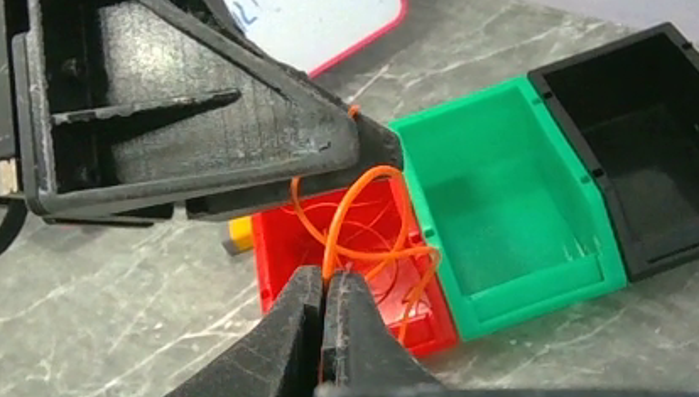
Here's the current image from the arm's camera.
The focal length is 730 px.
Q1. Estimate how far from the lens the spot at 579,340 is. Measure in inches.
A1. 20.0 inches

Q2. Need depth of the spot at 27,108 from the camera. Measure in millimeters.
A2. 195 millimeters

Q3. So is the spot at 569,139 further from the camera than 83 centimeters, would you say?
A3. No

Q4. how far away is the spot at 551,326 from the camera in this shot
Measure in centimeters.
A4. 52.2 centimeters

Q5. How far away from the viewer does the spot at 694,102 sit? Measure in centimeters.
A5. 55.7 centimeters

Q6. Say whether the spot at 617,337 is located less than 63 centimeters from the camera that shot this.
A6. Yes

